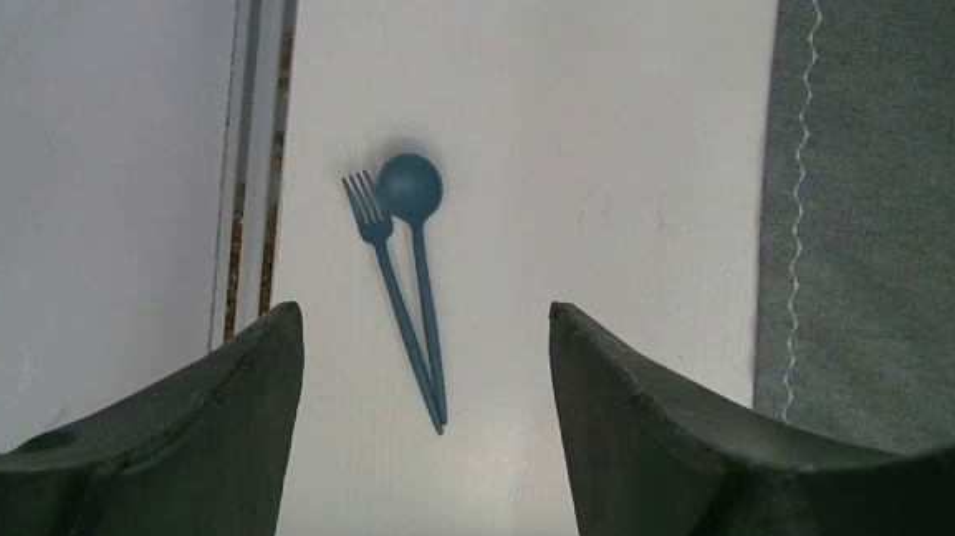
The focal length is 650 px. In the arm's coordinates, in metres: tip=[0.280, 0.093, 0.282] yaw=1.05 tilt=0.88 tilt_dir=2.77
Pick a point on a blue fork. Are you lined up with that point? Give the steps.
Blue fork: pixel (371, 212)
Spot straight below the gripper: (506, 261)
Error right in the image ≈ -0.088 m
Error up in the image ≈ 0.033 m
Image right, in the arm's axes = (cos(yaw), sin(yaw)) = (cos(1.05), sin(1.05)) = (0.498, 0.867)
Image up, in the arm's axes = (-sin(yaw), cos(yaw)) = (-0.867, 0.498)
Move = error right · image right + error up · image up = -0.088 · (0.498, 0.867) + 0.033 · (-0.867, 0.498) = (-0.072, -0.060) m
Goal = tip + move = (0.280, 0.093) + (-0.072, -0.060) = (0.208, 0.033) m
Distance to move = √((-0.072)² + (-0.060)²) = 0.094 m
Lined up (within 0.02 m)? 0.094 ≥ 0.02, so no
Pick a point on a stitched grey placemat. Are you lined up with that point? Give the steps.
Stitched grey placemat: pixel (856, 343)
Spot straight below the gripper: (506, 261)
Error right in the image ≈ 0.208 m
Error up in the image ≈ -0.050 m
Image right, in the arm's axes = (cos(yaw), sin(yaw)) = (cos(1.05), sin(1.05)) = (0.498, 0.867)
Image up, in the arm's axes = (-sin(yaw), cos(yaw)) = (-0.867, 0.498)
Move = error right · image right + error up · image up = 0.208 · (0.498, 0.867) + (-0.050) · (-0.867, 0.498) = (0.147, 0.155) m
Goal = tip + move = (0.280, 0.093) + (0.147, 0.155) = (0.427, 0.248) m
Distance to move = √(0.147² + 0.155²) = 0.214 m
Lined up (within 0.02 m)? 0.214 ≥ 0.02, so no
